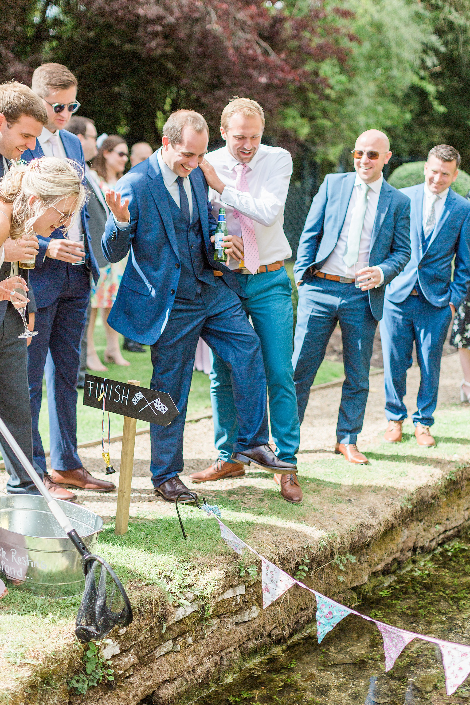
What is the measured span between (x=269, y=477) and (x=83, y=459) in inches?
55.5

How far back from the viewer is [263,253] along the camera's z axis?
4176mm

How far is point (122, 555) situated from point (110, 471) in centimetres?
42

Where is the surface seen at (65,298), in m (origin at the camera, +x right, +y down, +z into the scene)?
(-1.02, -0.33, 4.07)

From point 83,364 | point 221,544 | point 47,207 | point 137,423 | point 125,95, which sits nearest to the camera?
point 47,207

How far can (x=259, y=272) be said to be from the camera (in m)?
4.17

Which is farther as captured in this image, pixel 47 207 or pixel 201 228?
pixel 201 228

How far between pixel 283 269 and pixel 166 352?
0.93 meters

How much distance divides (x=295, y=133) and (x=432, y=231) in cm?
894

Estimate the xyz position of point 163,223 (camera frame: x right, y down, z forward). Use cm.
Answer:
(-40, -72, 378)

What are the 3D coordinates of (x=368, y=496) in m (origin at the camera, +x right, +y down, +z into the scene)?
(0.87, 0.94, 4.41)

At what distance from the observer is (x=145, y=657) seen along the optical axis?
3033 mm

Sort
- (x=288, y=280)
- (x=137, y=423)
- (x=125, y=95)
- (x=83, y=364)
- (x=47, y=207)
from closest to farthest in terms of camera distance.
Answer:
(x=47, y=207) < (x=288, y=280) < (x=137, y=423) < (x=83, y=364) < (x=125, y=95)

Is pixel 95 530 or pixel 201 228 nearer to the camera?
pixel 95 530

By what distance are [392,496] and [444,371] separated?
164 inches

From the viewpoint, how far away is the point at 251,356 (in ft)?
13.0

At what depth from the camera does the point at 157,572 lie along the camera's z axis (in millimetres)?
3258

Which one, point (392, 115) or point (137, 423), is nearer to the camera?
point (137, 423)

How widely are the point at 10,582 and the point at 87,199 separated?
2.21m

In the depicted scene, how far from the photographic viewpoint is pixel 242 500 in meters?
4.25

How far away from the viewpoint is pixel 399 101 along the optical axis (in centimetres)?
1698

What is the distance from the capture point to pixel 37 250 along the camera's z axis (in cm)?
315

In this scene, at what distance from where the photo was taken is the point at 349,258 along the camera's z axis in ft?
15.2
